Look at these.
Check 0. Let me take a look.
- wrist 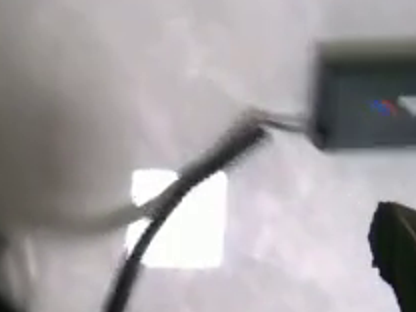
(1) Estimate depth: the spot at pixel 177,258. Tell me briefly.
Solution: About 71.9 centimetres.
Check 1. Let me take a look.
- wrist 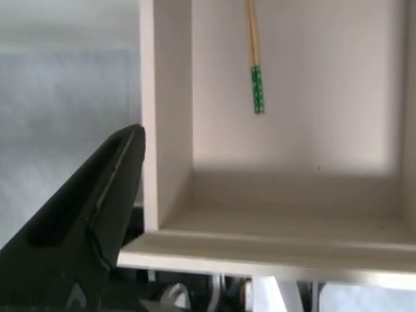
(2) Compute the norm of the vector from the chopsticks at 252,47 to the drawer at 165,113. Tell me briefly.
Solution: I'd say 17.9 centimetres.
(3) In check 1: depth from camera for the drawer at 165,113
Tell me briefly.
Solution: The drawer at 165,113 sits about 48.8 centimetres away.
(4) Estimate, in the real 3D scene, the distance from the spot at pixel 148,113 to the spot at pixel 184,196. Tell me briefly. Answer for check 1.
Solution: ~16.6 centimetres
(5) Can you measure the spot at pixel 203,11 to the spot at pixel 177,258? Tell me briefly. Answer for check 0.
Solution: 26.0 centimetres or so.
